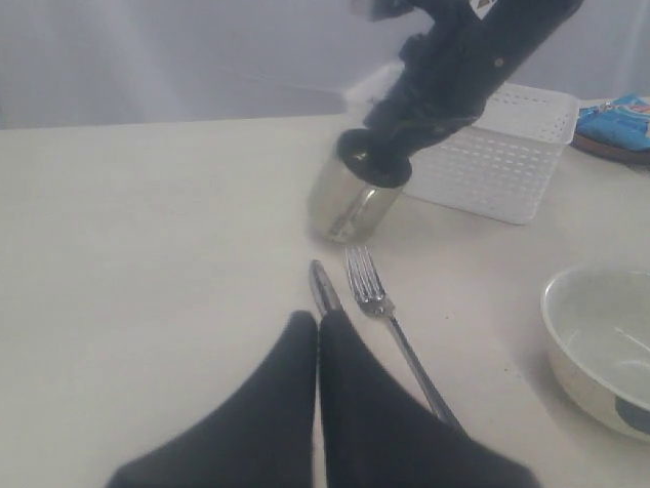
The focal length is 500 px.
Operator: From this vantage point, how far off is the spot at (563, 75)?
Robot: 1008 millimeters
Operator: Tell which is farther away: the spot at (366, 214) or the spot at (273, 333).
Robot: the spot at (366, 214)
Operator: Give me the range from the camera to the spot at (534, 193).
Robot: 472 millimeters
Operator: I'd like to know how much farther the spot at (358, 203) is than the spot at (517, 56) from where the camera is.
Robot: 80 millimeters
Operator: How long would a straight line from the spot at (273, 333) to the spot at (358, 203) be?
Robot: 128 millimeters
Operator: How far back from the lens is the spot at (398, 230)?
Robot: 487 millimeters
